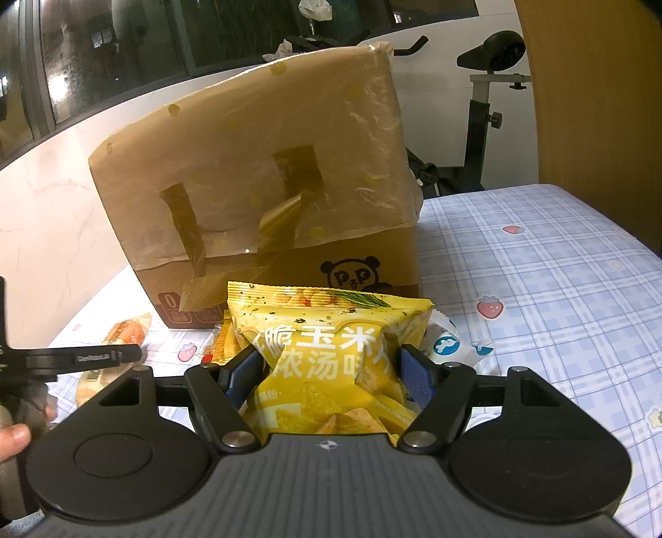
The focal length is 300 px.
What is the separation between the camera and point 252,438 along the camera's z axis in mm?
61

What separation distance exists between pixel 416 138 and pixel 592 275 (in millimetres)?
1233

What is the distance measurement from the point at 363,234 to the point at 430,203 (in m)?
0.308

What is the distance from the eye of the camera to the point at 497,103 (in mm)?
886

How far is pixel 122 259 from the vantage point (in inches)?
41.55

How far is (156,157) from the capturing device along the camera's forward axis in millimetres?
215

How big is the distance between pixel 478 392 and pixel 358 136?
0.541 ft

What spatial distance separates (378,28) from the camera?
1.137 m

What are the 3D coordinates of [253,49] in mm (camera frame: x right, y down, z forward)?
(-406, -1222, 1321)

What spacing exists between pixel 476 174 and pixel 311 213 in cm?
95.8

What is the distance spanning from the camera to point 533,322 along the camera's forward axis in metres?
0.216

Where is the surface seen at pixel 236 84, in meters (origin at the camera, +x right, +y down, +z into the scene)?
(-0.062, -0.128, 0.174)

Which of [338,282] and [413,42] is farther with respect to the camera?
[413,42]

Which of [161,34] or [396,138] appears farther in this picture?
[161,34]

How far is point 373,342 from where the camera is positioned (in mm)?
120

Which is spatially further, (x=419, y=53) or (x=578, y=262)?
(x=419, y=53)

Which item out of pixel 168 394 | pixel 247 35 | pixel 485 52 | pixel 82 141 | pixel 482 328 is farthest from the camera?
pixel 247 35

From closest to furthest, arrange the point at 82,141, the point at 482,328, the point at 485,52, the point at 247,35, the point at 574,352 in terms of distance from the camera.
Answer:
1. the point at 574,352
2. the point at 482,328
3. the point at 485,52
4. the point at 82,141
5. the point at 247,35

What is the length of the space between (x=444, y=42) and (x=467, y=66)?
0.376m

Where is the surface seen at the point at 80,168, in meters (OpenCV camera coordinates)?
(-0.949, -0.406, 0.848)

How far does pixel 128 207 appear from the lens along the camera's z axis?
25.3cm

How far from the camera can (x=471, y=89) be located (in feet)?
3.299

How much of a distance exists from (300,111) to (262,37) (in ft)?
5.603
